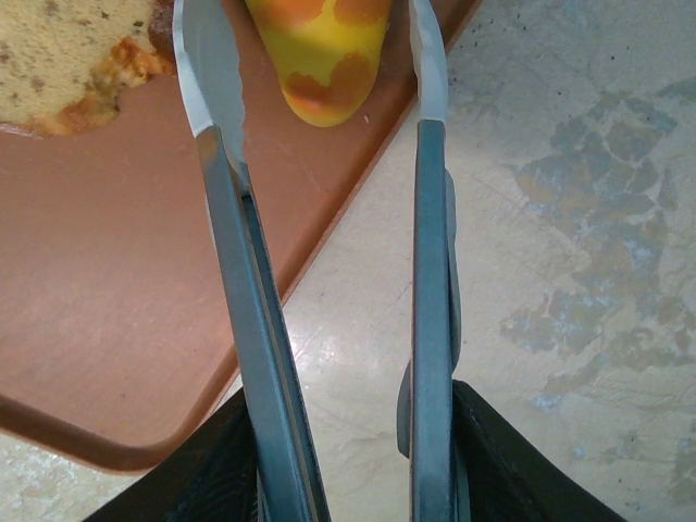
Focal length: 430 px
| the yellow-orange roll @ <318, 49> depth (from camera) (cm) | 15.7 |
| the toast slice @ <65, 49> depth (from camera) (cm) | 15.5 |
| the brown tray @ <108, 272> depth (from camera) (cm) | 20.1 |
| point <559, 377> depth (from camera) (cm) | 25.5 |
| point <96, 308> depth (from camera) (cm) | 20.4 |
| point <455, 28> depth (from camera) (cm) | 19.2 |
